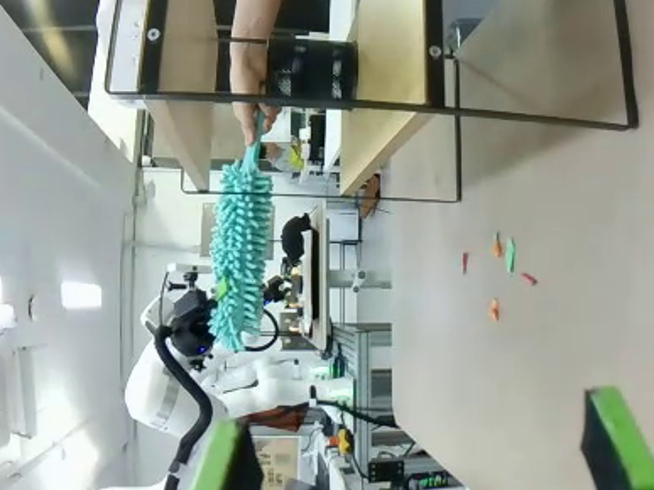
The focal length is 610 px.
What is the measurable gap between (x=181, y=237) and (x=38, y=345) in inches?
107.22

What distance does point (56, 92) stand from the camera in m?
3.827

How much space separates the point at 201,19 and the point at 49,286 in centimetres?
388.6

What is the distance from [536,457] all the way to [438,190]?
17.85 inches

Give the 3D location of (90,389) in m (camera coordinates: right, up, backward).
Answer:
(-1.985, -1.193, -4.740)

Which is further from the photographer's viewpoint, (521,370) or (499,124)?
(499,124)

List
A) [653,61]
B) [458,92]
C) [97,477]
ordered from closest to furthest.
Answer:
[653,61], [458,92], [97,477]

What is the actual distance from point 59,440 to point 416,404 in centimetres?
375.7

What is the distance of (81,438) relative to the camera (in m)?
4.409

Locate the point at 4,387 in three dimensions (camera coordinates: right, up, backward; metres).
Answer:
(-1.852, -0.808, -3.089)

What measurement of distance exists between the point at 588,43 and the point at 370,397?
210.7 cm

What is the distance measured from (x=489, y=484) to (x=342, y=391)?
178.6 centimetres

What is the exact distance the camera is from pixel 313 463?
3.165 metres

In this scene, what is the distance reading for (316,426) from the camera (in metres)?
3.117

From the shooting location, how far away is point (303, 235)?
2.441 metres

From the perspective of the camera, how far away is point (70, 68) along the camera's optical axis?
18.702 feet

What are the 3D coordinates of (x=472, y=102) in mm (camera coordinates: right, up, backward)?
(182, 182, -744)

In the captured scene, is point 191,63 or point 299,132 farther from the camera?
point 299,132

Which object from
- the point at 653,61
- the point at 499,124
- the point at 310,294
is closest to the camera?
the point at 653,61

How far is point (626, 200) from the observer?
0.411m

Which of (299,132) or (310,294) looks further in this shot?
(299,132)

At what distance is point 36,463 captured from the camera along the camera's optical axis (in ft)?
11.295

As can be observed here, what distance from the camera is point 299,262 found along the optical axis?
249.9cm
